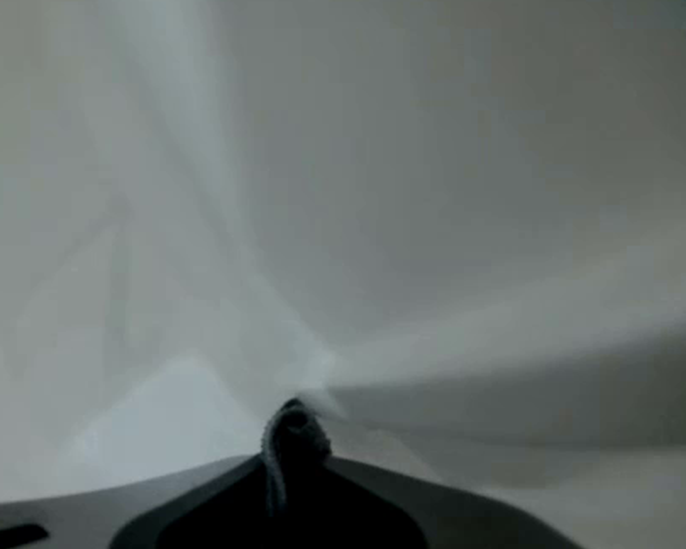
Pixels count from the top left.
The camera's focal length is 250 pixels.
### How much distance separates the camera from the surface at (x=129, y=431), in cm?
Approx. 7.1 centimetres.

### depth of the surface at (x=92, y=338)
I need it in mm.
Approx. 79 millimetres.

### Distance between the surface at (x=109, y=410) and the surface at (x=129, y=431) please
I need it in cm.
Approx. 1.4 centimetres.

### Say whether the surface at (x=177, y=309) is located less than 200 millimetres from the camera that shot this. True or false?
True.

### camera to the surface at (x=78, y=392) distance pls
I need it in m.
Approx. 0.067 metres.

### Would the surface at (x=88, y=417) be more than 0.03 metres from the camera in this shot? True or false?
True.

